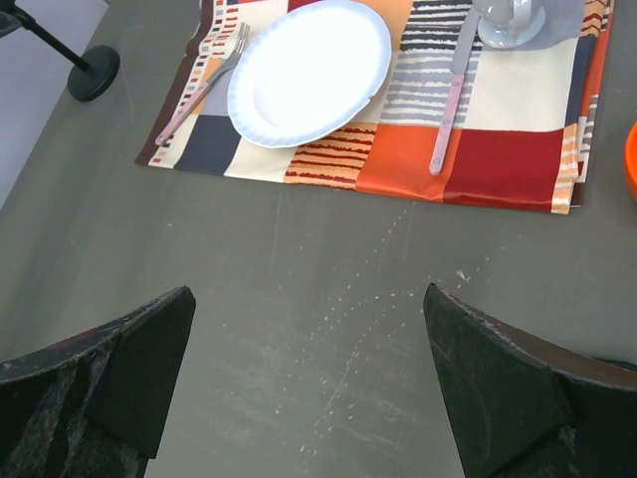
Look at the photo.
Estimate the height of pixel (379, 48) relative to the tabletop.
It's 0.04 m up.

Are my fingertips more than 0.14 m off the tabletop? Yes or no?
Yes

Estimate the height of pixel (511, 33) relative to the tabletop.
It's 0.02 m up.

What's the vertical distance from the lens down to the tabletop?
The camera is at 0.37 m.

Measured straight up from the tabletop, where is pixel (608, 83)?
It's 0.00 m up.

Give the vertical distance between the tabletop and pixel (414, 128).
Its height is 0.00 m.

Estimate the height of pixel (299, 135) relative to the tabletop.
Its height is 0.04 m.

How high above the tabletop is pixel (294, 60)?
Its height is 0.02 m.

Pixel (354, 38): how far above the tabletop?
It's 0.03 m up.

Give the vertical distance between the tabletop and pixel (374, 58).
Its height is 0.03 m.

